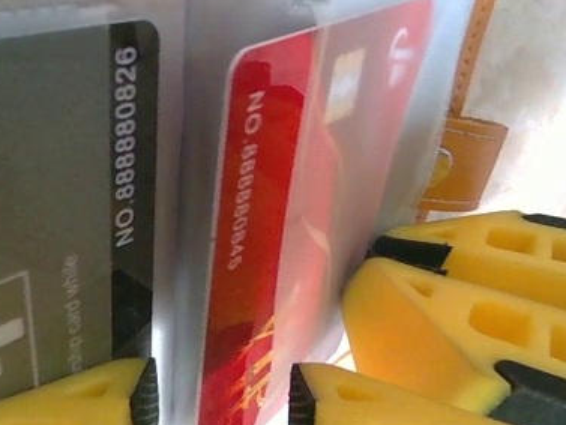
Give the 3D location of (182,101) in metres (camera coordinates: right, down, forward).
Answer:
(-0.013, -0.015, 0.076)

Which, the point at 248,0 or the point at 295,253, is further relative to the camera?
the point at 295,253

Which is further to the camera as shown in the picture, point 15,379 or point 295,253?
point 295,253

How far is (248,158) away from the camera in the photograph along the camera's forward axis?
0.079 m

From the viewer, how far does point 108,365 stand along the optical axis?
3.36 inches

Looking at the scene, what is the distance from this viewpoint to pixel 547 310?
11.3 centimetres

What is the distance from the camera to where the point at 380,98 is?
102 mm

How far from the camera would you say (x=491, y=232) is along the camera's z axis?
0.458 feet

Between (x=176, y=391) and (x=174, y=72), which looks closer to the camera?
(x=174, y=72)

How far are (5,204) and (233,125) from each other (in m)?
0.029

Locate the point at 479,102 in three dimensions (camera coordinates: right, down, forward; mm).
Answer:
(54, -30, 167)

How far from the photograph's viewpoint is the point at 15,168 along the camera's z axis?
59mm

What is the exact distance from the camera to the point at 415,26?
10.1cm

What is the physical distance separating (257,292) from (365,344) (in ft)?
0.120

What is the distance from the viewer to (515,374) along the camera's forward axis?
0.097 m

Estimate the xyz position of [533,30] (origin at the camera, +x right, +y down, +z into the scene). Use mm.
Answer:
(71, -52, 173)

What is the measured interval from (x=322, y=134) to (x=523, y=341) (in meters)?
0.052

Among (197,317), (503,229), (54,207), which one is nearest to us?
(54,207)

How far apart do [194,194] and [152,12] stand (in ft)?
0.083

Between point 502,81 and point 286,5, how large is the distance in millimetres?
118

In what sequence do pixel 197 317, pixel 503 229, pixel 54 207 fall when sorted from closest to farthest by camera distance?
pixel 54 207 → pixel 197 317 → pixel 503 229

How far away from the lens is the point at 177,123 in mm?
77
